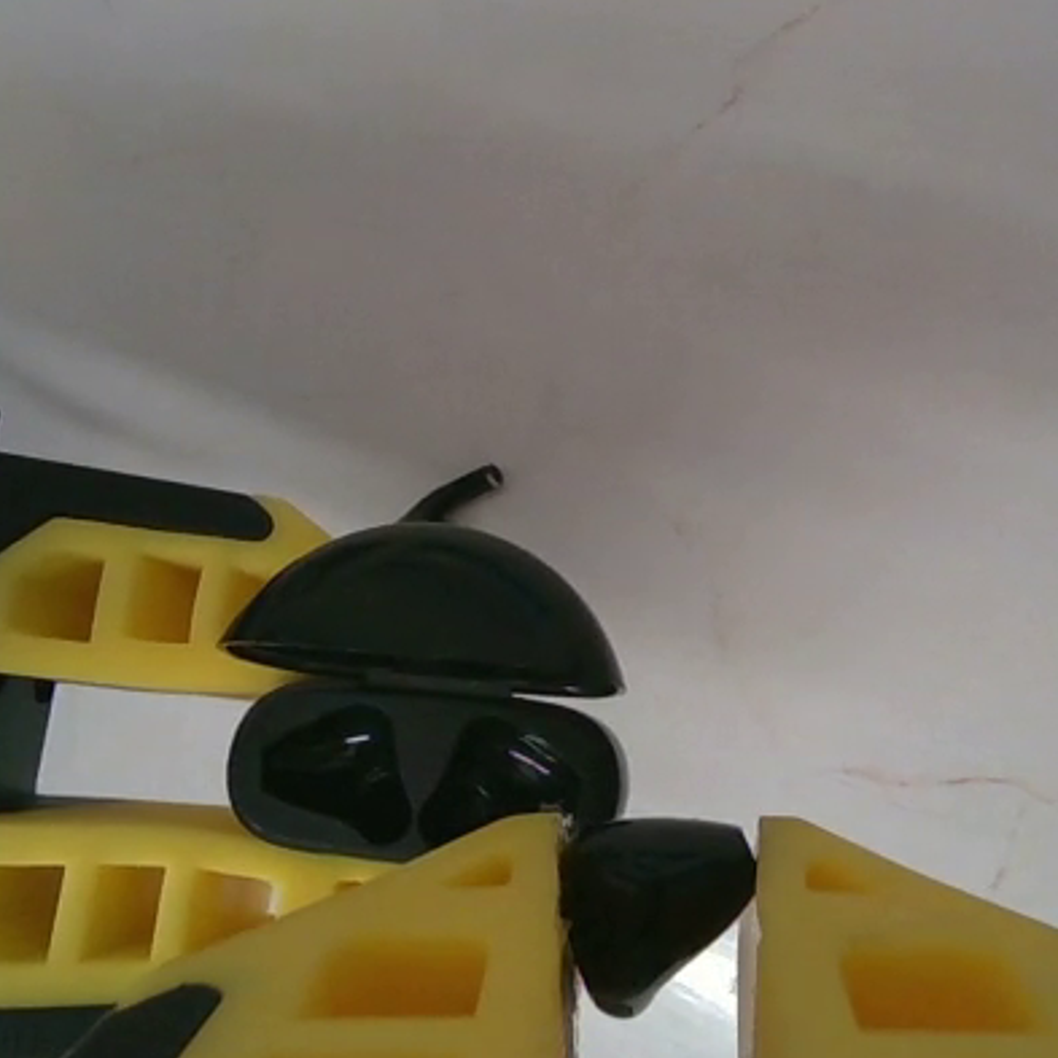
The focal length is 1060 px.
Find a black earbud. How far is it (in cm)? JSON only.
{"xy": [658, 905], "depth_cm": 8.1}
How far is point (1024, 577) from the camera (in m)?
0.209
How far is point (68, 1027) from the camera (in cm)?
11.7
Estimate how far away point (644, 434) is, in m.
0.242
